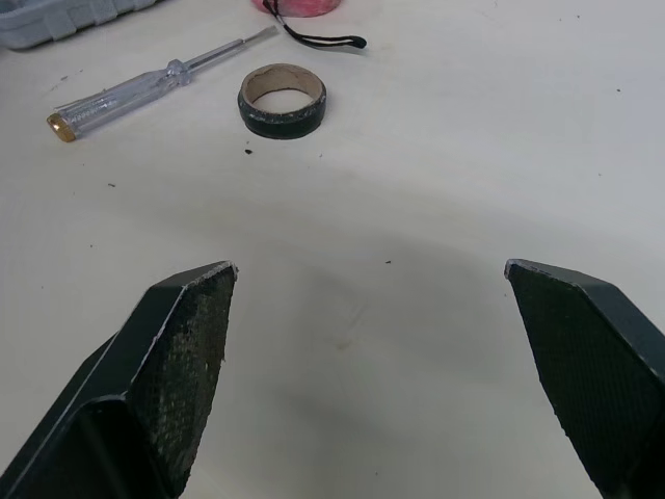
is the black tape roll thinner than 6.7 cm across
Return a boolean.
true
